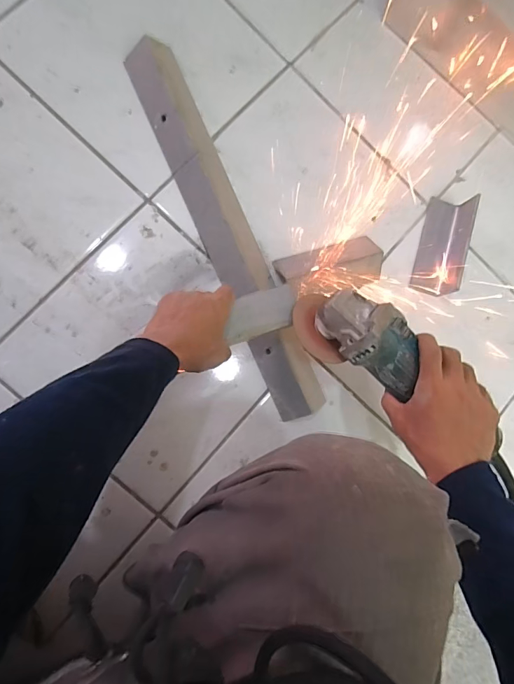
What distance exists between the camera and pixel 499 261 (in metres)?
0.65

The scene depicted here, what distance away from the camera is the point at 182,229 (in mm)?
563

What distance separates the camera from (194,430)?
544mm

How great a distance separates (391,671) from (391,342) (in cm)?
30.1

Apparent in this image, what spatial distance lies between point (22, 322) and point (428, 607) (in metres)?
0.53

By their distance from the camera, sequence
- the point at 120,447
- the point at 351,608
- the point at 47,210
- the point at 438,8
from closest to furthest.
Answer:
1. the point at 351,608
2. the point at 120,447
3. the point at 47,210
4. the point at 438,8

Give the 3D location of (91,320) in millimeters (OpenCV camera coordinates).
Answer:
(-219, -28, 532)

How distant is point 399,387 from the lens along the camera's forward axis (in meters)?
0.44

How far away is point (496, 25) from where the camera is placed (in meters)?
0.56

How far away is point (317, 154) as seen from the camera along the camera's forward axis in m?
0.60

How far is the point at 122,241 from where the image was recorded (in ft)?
1.80

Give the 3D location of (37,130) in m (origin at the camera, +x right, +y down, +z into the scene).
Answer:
(-0.291, -0.281, 0.534)

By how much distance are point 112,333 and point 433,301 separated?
0.47 metres

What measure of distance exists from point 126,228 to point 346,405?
39.7 centimetres

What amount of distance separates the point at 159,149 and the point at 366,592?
574 millimetres

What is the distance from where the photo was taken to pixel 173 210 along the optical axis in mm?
562

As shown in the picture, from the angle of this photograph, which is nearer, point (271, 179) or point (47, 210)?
point (47, 210)

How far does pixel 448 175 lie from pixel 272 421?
47.4cm

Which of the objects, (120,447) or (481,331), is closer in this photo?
(120,447)

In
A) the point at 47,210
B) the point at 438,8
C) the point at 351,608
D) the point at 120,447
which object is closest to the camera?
the point at 351,608

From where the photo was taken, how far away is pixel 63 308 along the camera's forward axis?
53.2 cm

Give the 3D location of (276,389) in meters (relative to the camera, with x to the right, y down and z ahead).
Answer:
(0.027, 0.067, 0.559)

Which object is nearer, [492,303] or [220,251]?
[220,251]
